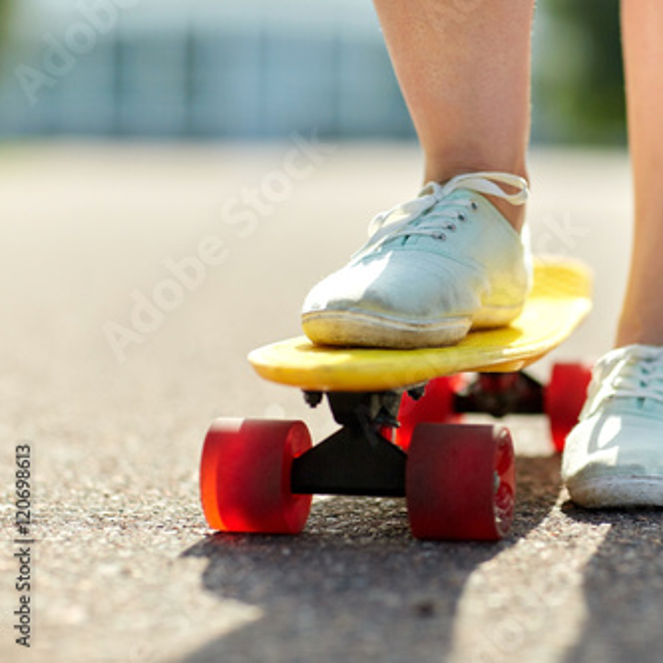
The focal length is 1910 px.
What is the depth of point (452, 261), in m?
1.290
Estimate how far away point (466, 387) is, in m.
1.601
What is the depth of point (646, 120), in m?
1.438
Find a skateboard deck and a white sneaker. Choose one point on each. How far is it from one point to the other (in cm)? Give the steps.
Skateboard deck: pixel (425, 365), depth: about 119.3 cm
White sneaker: pixel (429, 271), depth: about 125.8 cm
Offset across the image: about 6.1 cm
Depth offset = 125.8 - 119.3 = 6.5 cm
Total distance = sqrt(offset across the image^2 + depth offset^2) = sqrt(6.1^2 + 6.5^2) = 8.9 cm
